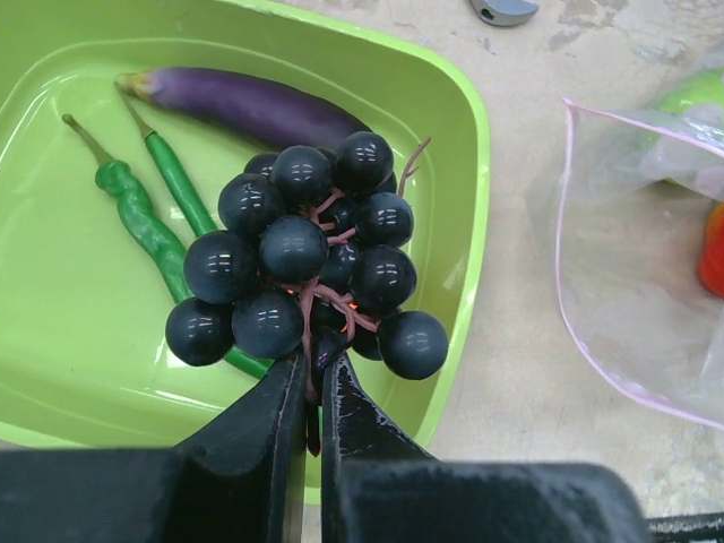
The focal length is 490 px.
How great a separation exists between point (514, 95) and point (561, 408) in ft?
0.802

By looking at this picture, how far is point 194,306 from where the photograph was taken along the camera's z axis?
13.0 cm

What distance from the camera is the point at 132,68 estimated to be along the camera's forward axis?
0.360 m

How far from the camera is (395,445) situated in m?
0.077

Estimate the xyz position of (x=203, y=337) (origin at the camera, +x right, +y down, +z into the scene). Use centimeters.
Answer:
(-4.2, 1.7, 12.7)

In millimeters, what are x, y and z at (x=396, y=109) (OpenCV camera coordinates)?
(24, -116, 349)

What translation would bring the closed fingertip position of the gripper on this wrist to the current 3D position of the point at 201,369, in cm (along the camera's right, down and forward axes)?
(-9.6, 4.1, 17.7)

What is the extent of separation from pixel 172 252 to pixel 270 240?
0.218m

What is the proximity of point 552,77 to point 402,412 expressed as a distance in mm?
299

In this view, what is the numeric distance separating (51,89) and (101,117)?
0.041 meters

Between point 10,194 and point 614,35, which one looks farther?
point 614,35

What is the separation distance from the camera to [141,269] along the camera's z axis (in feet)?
1.102

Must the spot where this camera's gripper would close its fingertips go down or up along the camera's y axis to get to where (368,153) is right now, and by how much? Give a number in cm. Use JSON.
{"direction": "up", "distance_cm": 6.0}

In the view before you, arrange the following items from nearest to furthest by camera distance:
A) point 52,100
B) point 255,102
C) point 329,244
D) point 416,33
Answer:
1. point 329,244
2. point 255,102
3. point 52,100
4. point 416,33

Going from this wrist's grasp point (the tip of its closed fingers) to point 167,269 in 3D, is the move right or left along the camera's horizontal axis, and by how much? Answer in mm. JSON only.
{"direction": "left", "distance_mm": 117}

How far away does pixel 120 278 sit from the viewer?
33.3cm

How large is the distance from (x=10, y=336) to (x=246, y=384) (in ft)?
0.532

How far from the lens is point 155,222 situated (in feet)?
1.069

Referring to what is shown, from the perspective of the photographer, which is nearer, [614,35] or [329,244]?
[329,244]

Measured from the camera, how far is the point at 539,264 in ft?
1.207

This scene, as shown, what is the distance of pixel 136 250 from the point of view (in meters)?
0.338

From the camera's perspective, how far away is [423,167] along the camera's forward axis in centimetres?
36.3

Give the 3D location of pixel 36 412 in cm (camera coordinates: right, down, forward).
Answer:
(-18.2, 7.9, 26.3)

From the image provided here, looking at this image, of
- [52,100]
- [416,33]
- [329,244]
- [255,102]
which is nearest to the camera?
[329,244]

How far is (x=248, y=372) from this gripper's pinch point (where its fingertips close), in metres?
0.187

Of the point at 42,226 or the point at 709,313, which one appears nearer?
the point at 42,226

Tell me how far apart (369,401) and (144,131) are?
32.5 cm
